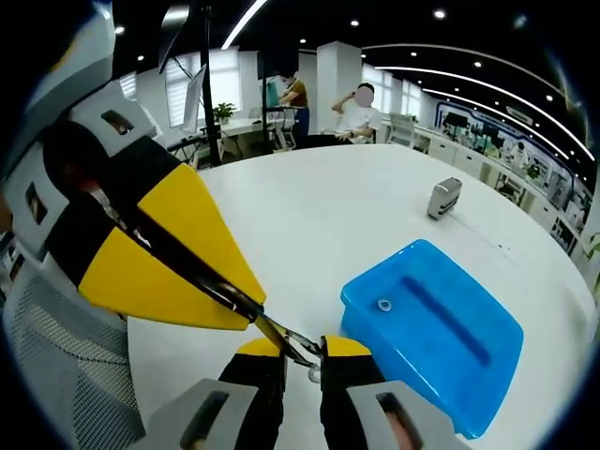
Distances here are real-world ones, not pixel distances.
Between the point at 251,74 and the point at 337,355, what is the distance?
4451mm

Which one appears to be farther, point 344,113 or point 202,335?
point 344,113

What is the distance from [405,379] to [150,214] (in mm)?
166

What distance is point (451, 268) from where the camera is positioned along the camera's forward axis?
155 millimetres

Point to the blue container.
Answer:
(449,371)

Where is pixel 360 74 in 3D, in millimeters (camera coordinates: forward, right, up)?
(2560, 1052, 2978)

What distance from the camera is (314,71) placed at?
3119mm

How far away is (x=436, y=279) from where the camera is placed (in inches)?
6.77

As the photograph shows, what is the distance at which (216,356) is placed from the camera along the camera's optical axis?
14.0 cm

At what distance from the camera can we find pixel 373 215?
0.319m

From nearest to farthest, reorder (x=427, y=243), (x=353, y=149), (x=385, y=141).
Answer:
(x=427, y=243), (x=353, y=149), (x=385, y=141)

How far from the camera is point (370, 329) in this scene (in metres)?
0.122

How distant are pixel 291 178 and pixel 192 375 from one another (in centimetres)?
41.7

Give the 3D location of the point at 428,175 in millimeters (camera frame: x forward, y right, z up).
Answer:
(522, 408, 202)

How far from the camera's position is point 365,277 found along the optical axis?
0.150 meters

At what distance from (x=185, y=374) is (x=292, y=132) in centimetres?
224.4

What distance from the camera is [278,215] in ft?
1.038

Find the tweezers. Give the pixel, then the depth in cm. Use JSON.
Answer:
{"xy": [187, 267], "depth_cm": 4.7}

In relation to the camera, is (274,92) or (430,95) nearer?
(274,92)
